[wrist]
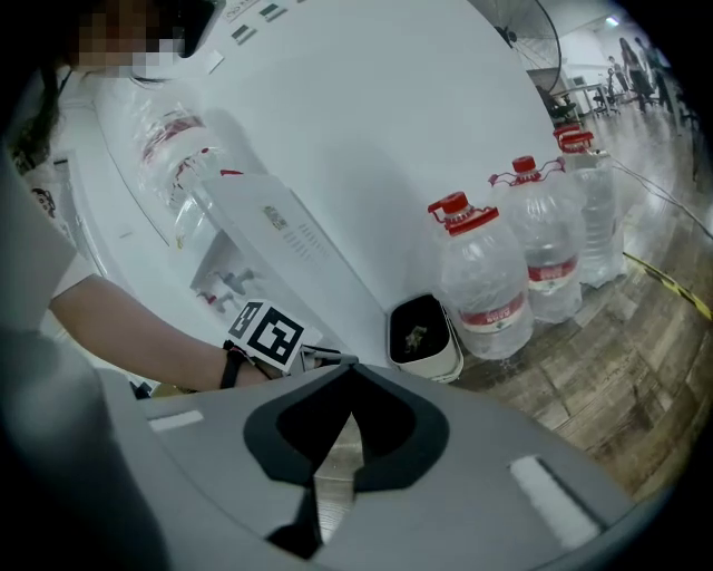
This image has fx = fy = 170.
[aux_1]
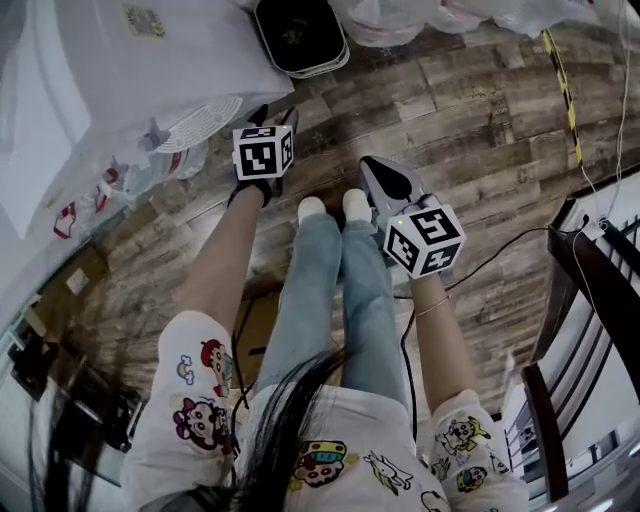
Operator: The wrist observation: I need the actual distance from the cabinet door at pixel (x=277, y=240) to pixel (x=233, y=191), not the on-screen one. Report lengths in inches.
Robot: Approximately 5.3 inches.
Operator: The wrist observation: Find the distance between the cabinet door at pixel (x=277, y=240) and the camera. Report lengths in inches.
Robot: 12.7 inches or so.
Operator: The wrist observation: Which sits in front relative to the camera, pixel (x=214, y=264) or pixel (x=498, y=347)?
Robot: Pixel (x=214, y=264), I think.
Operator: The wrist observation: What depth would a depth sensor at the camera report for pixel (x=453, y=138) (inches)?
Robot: Looks like 14.5 inches.
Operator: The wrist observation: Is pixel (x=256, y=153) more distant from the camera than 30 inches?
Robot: No
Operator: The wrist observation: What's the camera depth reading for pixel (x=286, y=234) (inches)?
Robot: Close to 14.1 inches.
